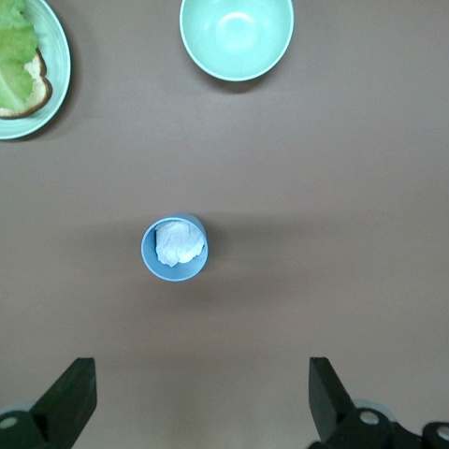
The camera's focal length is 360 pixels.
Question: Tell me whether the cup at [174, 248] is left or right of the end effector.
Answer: left

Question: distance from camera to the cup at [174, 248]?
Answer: 48.4 cm

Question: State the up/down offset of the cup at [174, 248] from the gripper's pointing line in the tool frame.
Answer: up: 0.8 cm

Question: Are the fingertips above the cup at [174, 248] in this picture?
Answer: no

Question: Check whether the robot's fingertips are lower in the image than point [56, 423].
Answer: no

